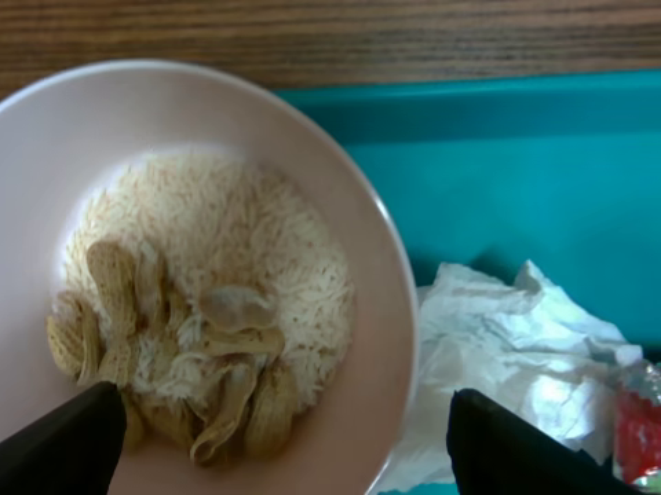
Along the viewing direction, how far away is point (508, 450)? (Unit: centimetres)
Seen from the camera, point (508, 450) lies at a depth of 7.5cm.
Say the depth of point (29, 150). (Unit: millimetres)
Seen from the camera, point (29, 150) lies at a depth of 101mm.
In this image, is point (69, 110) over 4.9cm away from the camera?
yes
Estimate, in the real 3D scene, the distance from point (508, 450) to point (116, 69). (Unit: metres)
The vector from point (508, 450) to point (116, 69) has a length of 0.102m.
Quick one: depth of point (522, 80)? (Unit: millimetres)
Point (522, 80) appears at a camera distance of 120mm.
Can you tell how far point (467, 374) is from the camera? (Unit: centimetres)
The camera is separated from point (467, 374) by 11.8cm.
